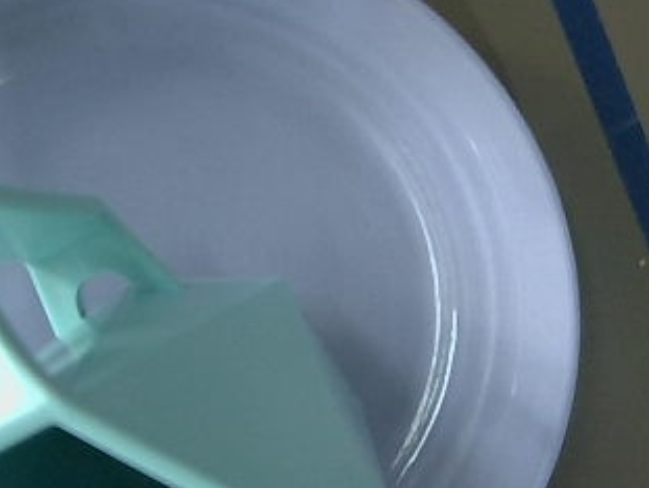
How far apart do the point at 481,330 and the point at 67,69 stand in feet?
0.381

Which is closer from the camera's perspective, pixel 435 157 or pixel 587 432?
pixel 435 157

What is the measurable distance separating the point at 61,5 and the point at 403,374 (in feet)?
0.398

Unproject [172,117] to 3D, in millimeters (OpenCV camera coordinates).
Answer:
(-36, -29, 224)

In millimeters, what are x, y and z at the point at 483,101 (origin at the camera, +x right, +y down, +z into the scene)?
(35, -32, 217)

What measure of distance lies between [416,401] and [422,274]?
0.033 m

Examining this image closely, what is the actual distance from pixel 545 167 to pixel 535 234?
17mm

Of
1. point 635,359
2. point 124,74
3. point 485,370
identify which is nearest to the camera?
point 124,74

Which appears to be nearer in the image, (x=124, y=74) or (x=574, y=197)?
(x=124, y=74)

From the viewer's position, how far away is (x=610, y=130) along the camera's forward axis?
24.6 centimetres

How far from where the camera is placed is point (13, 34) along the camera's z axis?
0.209m

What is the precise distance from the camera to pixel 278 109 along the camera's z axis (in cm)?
22.6

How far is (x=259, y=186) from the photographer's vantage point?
232 mm

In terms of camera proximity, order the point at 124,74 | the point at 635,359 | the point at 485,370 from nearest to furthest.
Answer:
the point at 124,74
the point at 485,370
the point at 635,359

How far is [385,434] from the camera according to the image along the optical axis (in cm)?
25.0

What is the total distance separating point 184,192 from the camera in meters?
0.229

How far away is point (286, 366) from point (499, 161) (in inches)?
3.10

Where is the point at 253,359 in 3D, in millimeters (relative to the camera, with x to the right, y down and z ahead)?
(-12, 20, 164)

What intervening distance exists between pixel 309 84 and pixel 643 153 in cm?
8.9

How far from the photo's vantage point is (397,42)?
0.707 feet

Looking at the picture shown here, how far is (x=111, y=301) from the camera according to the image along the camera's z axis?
0.221 meters

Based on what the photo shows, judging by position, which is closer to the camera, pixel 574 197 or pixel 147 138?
pixel 147 138

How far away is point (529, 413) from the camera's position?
23.7cm
